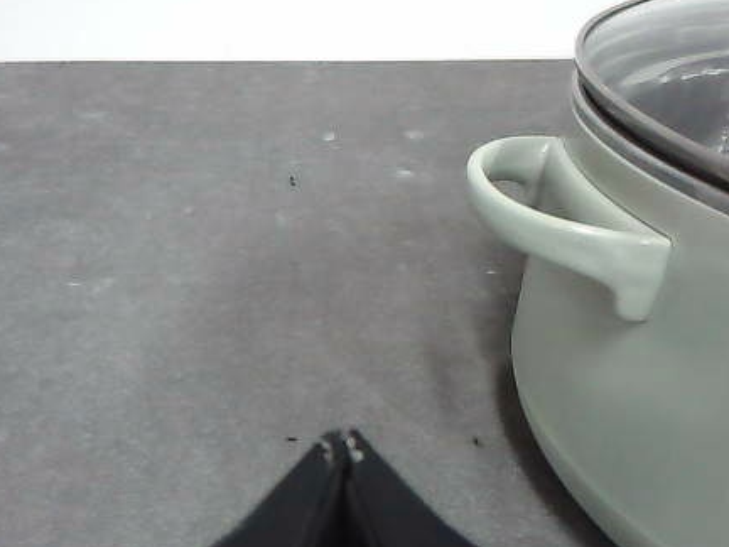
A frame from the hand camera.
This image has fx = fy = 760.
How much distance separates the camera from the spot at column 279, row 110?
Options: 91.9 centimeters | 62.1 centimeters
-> 62.1 centimeters
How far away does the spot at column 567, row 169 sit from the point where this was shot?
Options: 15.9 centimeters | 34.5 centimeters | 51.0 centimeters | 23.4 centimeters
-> 23.4 centimeters
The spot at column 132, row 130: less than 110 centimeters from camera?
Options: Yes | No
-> Yes
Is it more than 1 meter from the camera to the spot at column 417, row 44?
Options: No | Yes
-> No
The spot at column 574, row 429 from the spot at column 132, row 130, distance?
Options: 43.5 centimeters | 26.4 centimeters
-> 43.5 centimeters
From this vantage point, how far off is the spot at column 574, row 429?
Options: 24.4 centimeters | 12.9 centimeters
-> 24.4 centimeters
